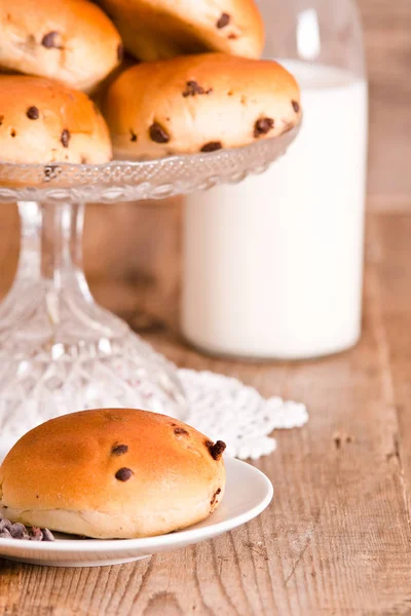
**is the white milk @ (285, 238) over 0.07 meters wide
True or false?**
true

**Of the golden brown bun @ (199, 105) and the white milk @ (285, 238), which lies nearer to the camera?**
the golden brown bun

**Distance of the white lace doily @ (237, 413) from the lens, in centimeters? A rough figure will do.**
88 centimeters

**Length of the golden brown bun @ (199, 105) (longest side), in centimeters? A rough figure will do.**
9 centimeters

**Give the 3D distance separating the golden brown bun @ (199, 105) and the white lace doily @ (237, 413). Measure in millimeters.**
188 millimeters

